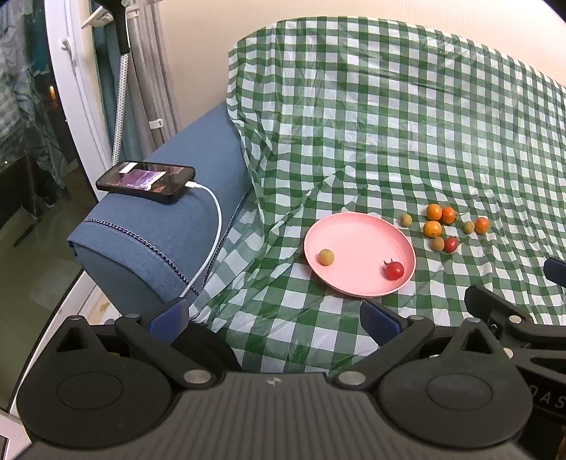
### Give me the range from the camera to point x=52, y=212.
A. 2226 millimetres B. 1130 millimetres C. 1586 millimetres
B

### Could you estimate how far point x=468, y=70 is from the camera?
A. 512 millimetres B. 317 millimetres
A

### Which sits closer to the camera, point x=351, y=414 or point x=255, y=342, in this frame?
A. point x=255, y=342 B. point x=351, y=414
B

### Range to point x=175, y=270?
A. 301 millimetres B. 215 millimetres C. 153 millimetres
A

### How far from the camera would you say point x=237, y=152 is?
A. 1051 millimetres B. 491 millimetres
B

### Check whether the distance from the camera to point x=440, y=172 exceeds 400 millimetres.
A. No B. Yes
B

